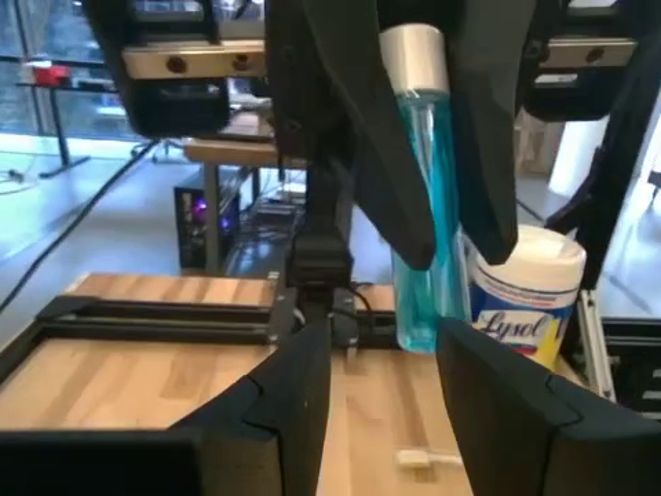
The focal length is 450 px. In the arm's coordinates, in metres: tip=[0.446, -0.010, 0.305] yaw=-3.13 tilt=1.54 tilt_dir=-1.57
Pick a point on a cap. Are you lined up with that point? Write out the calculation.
Cap: pixel (411, 42)
Going straight down, the gripper lands at: (389, 329)
Offset right in the image ~ 0.002 m
Offset up in the image ~ 0.040 m
Image right, in the arm's axes = (cos(yaw), sin(yaw)) = (cos(-3.13), sin(-3.13)) = (-1.000, -0.012)
Image up, in the arm's axes = (-sin(yaw), cos(yaw)) = (0.012, -1.000)
Move = offset right * image right + offset up * image up = 0.002 * (-1.000, -0.012) + 0.040 * (0.012, -1.000) = (-0.002, -0.040) m
New position = tip + move = (0.446, -0.010) + (-0.002, -0.040) = (0.444, -0.050) m
Length of the move = sqrt((-0.002)**2 + (-0.040)**2) = 0.040 m
Lined up (within 0.02 m)? 0.040 >= 0.02, so no
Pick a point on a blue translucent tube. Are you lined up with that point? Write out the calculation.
Blue translucent tube: pixel (430, 290)
Going straight down, the gripper lands at: (389, 329)
Offset right in the image ~ 0.009 m
Offset up in the image ~ 0.003 m
Image right, in the arm's axes = (cos(yaw), sin(yaw)) = (cos(-3.13), sin(-3.13)) = (-1.000, -0.012)
Image up, in the arm's axes = (-sin(yaw), cos(yaw)) = (0.012, -1.000)
Move = offset right * image right + offset up * image up = 0.009 * (-1.000, -0.012) + 0.003 * (0.012, -1.000) = (-0.009, -0.003) m
New position = tip + move = (0.446, -0.010) + (-0.009, -0.003) = (0.437, -0.013) m
Length of the move = sqrt((-0.009)**2 + (-0.003)**2) = 0.009 m
Lined up (within 0.02 m)? 0.009 < 0.02, so yes
